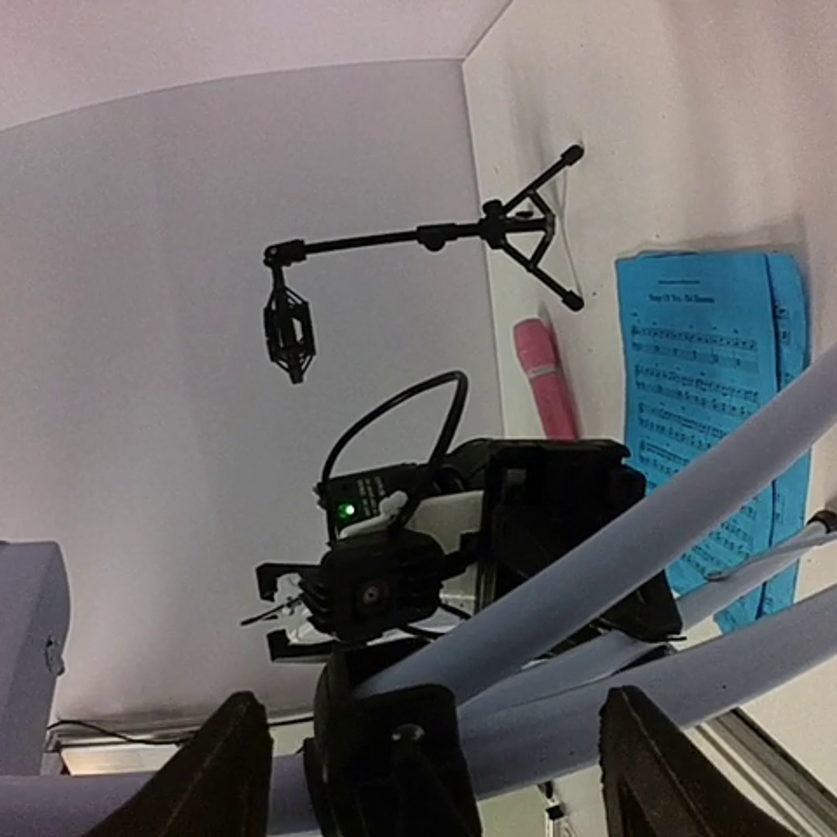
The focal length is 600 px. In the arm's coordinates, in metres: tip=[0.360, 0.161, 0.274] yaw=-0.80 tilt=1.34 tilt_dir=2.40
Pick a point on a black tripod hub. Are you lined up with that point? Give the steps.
Black tripod hub: at (391, 741)
Where the gripper would land, going straight down: right of the image
Gap right in the image ≈ -0.005 m
Gap up in the image ≈ -0.011 m
Image right, in the arm's axes = (cos(yaw), sin(yaw)) = (cos(-0.80), sin(-0.80)) = (0.697, -0.717)
Image up, in the arm's axes = (-sin(yaw), cos(yaw)) = (0.717, 0.697)
Move = gap right × image right + gap up × image up = -0.005 × (0.697, -0.717) + (-0.011) × (0.717, 0.697) = (-0.011, -0.004) m
Target = tip + move = (0.360, 0.161) + (-0.011, -0.004) = (0.349, 0.157) m
Distance to move = √((-0.011)² + (-0.004)²) = 0.012 m
Lined up (within 0.02 m)? 0.012 < 0.02, so yes
